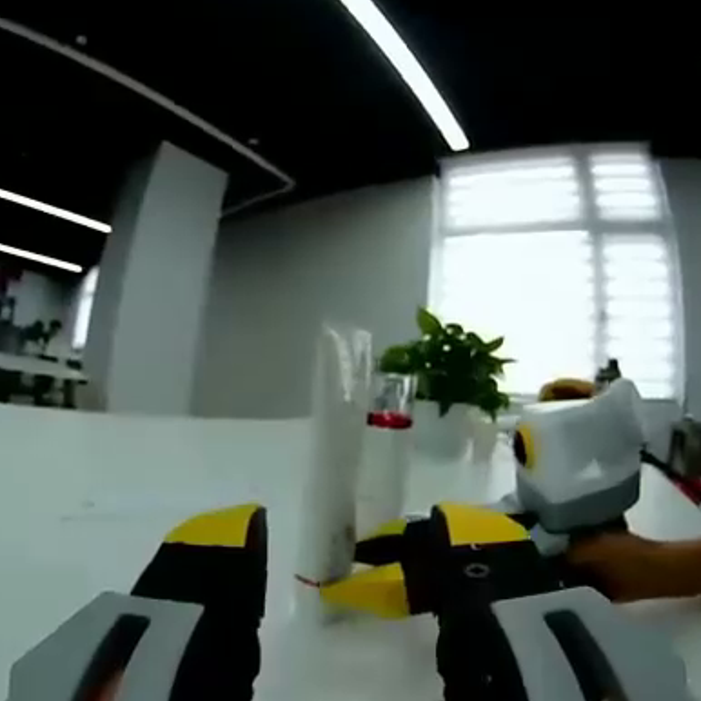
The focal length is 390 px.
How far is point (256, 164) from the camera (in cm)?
300.1
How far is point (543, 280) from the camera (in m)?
2.20
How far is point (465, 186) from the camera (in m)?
2.61
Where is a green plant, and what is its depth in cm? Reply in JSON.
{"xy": [458, 367], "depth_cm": 93.5}
